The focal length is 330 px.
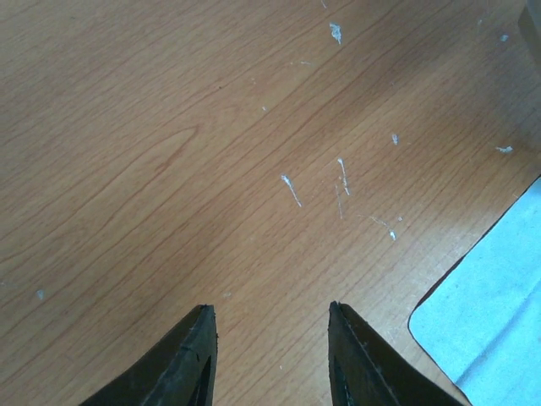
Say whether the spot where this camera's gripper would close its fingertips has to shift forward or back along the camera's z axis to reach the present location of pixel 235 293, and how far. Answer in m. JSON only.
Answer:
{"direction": "forward", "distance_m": 0.067}

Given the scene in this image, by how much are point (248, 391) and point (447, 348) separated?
10.4 cm

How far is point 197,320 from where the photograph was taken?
81 millimetres

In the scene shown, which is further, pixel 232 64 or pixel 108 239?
pixel 232 64

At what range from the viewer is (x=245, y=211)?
0.17m

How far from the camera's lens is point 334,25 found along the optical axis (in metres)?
0.19

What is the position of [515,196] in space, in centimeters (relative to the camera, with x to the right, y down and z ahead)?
(14.3, -0.4, 18.9)

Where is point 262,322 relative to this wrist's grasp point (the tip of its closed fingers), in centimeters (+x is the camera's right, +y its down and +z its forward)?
(-0.4, 2.3, 6.6)

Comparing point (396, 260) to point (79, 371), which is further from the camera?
point (396, 260)

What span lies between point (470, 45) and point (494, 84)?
0.093 ft

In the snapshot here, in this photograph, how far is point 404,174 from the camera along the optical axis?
18.3 centimetres

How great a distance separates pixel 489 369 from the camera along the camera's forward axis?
6.73 inches

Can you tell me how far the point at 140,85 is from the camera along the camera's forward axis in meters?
0.17

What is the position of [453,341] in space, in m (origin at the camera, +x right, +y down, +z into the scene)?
(0.097, 0.072, 0.171)

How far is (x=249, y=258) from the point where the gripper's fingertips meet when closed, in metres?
0.07

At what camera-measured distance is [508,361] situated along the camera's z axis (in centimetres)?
17.3

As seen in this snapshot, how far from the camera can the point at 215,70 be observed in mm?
178

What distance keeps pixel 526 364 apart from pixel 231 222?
17.3cm

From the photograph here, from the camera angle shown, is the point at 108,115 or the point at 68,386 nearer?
the point at 68,386

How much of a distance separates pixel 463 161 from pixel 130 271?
18.9cm

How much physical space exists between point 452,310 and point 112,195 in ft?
0.61

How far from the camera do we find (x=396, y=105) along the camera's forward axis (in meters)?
0.19

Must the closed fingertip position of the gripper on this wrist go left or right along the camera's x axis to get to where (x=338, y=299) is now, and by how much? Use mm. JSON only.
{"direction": "right", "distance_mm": 35}

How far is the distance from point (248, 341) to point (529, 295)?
0.510ft

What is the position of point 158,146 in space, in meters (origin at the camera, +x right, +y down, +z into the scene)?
(-0.056, -0.029, 0.168)
